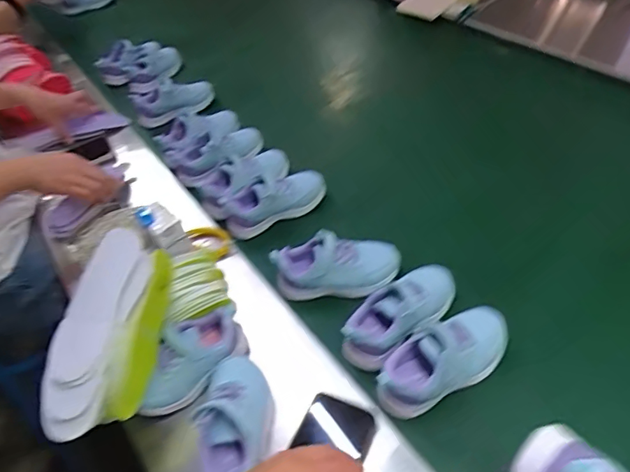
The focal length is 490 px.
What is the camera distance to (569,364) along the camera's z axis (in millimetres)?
731

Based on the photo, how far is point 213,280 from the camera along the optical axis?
0.637 m

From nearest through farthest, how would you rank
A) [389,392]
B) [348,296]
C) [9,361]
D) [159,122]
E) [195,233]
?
[389,392], [348,296], [195,233], [9,361], [159,122]

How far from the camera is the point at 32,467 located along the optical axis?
1.154 m

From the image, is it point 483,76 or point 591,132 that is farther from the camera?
point 483,76

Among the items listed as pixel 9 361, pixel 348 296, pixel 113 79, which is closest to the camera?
pixel 348 296

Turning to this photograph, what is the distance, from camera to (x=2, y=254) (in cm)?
77.6

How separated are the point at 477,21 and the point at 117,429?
1.368 metres

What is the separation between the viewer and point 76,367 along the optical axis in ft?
1.598

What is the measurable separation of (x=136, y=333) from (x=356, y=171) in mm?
1111

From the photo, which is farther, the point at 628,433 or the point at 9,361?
the point at 9,361

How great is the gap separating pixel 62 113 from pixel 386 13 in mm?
932

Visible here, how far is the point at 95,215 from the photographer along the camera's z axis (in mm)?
834

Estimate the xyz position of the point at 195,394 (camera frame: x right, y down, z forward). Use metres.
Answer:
(-0.141, 0.187, 0.581)

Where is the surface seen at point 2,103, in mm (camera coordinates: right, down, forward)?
(-625, -264, 981)

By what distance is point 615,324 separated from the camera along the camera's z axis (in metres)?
0.724

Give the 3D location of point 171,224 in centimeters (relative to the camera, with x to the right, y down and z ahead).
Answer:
(-19.2, -1.5, 65.8)

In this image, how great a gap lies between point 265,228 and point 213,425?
0.372m

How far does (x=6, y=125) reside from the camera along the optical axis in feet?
3.611

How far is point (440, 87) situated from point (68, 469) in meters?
1.409

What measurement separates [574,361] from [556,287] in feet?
0.368

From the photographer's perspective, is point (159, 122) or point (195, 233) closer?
point (195, 233)

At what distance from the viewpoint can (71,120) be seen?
41.97 inches
